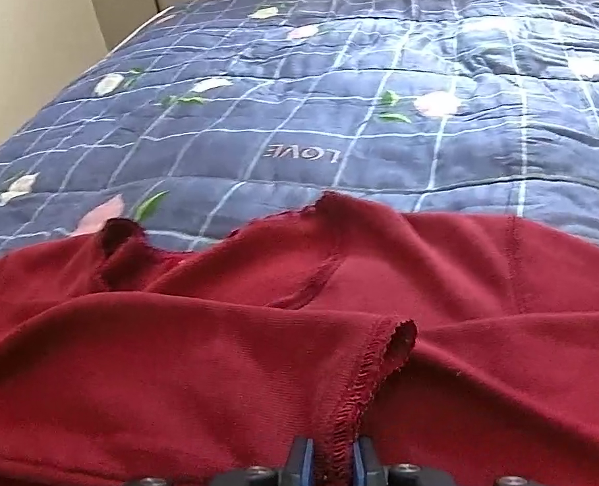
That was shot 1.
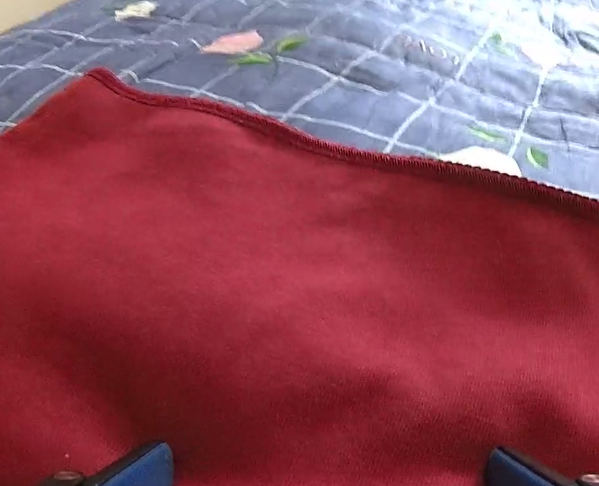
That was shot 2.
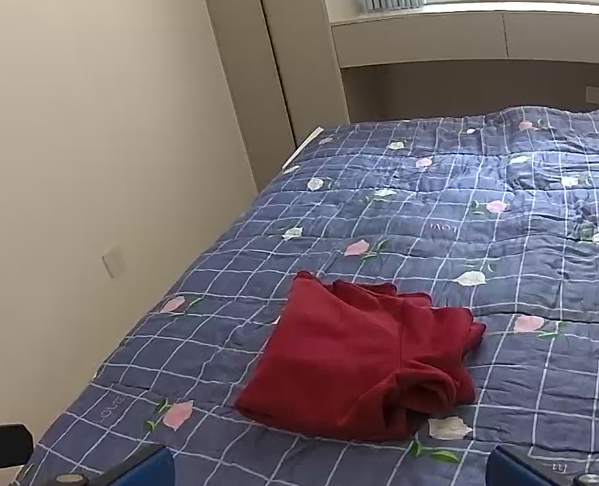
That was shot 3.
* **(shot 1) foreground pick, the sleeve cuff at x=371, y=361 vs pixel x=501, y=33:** The sleeve cuff at x=371, y=361.
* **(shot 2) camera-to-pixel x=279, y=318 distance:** 6.5 inches.
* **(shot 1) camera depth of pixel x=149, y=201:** 13.8 inches.
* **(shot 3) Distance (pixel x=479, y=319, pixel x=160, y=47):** 64.3 inches.
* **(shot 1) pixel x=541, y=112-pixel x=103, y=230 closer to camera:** Pixel x=103, y=230.
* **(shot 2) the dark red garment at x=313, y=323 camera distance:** 6.5 inches.
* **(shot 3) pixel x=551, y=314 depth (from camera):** 23.3 inches.
